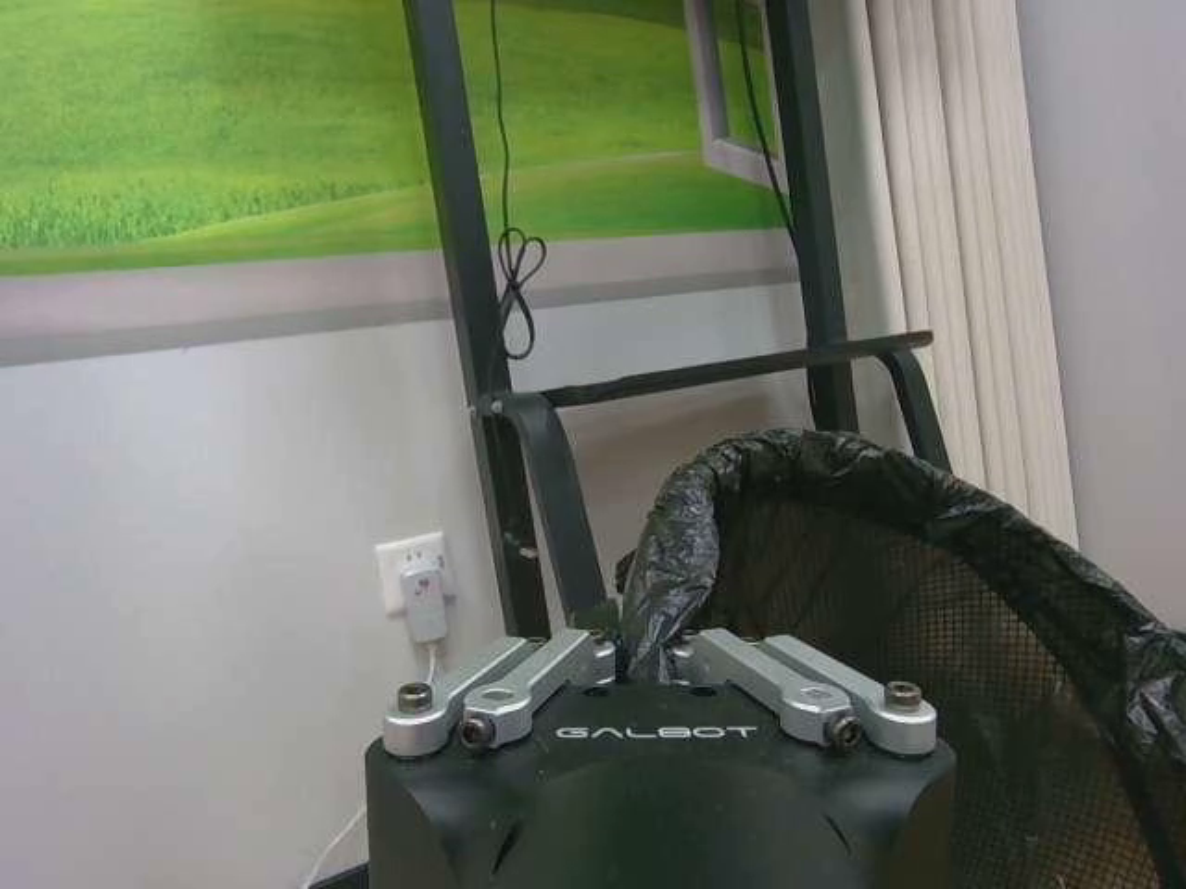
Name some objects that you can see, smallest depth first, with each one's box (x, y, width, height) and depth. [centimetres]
black mesh trash can: [623, 432, 563, 457], 27.3 cm
green landscape picture: [0, 0, 778, 274], 75.1 cm
black metal rack: [404, 0, 545, 637], 78.8 cm
white power plug: [400, 565, 48, 80], 86.4 cm
black cable: [489, 0, 58, 361], 86.9 cm
white wall socket: [374, 532, 82, 87], 89.2 cm
beige curtain: [815, 0, 262, 543], 108.7 cm

